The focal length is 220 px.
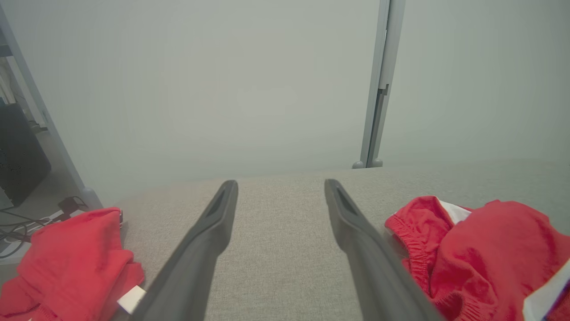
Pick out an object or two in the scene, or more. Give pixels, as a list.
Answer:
- dark cabinet [17,151]

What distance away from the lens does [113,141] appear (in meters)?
0.653

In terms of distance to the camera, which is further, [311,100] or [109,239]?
[311,100]

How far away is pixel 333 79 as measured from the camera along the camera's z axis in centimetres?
65.8

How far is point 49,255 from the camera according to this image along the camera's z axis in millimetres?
232

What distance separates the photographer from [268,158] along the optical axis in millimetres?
747

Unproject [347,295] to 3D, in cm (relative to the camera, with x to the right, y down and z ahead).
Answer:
(6.6, 13.3, 22.9)

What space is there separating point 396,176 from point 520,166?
0.316 meters

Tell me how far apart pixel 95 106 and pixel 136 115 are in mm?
106

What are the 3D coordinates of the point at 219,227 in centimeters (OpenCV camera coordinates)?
(-2.3, 2.0, 7.7)

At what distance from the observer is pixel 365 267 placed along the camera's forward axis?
2.54 inches

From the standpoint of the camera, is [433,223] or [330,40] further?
[330,40]

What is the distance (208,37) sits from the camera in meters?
0.567

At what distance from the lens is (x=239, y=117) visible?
2.206ft

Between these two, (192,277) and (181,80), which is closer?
(192,277)

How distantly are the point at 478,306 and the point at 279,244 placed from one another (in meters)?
0.205

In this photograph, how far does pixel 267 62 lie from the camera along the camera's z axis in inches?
24.20

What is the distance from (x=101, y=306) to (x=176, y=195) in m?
0.258
